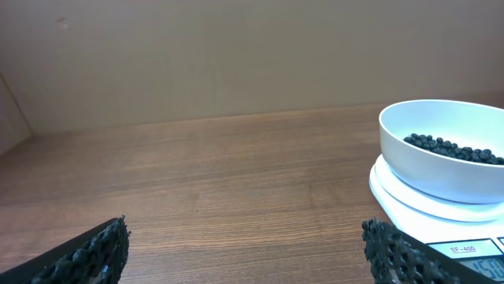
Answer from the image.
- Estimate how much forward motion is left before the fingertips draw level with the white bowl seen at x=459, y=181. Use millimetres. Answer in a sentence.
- Ignoring sideways offset, the white bowl seen at x=459, y=181 is ahead of the fingertips along the gripper's pointing direction by 130 mm.
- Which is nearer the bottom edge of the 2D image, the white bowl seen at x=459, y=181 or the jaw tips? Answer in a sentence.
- The jaw tips are closer to the bottom edge than the white bowl seen at x=459, y=181.
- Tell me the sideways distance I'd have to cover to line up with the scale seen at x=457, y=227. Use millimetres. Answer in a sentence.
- Relative to the jaws, the side-to-side position of the scale seen at x=457, y=227 is 213 mm to the right.
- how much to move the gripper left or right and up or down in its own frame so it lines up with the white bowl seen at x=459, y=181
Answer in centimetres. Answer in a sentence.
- The in-plane displacement from the gripper axis to the white bowl seen at x=459, y=181 amounts to 19.7 cm to the right and 6.7 cm down.
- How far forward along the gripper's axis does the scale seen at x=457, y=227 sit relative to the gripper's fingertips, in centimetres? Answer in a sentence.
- The approach-axis offset between the TCP and the scale seen at x=457, y=227 is 12.6 cm.
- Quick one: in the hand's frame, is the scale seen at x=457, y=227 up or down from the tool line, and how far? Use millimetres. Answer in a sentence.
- For the arm to point straight at the scale seen at x=457, y=227, its up/down shift in the tool frame is 122 mm down.
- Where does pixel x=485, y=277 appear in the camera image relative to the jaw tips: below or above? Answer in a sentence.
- Pixel x=485, y=277 appears below the jaw tips in the camera image.
